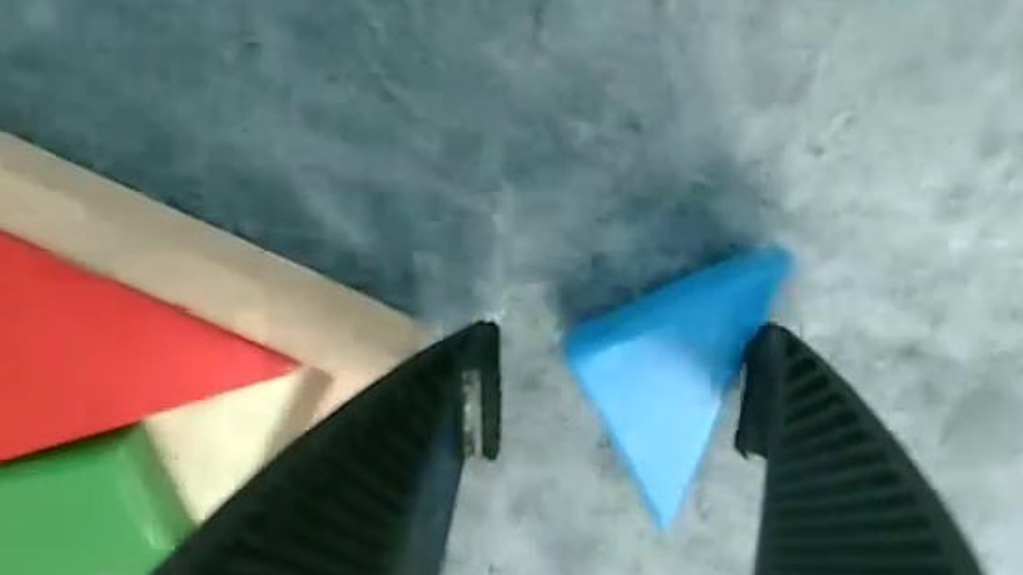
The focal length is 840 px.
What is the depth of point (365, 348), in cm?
12.0
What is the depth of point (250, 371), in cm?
12.0
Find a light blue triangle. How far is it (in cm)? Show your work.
Position in the image: (666, 365)
Edges: (583, 322), (728, 391)
Size in pixels = sqrt((728 - 583)^2 + (391 - 322)^2) = 161 px
Physical size ≈ 2.2 cm
Depth = focal length * physical size / size in pixels = 840 * 2.2 / 161 = 11.5 cm
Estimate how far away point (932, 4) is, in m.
0.113
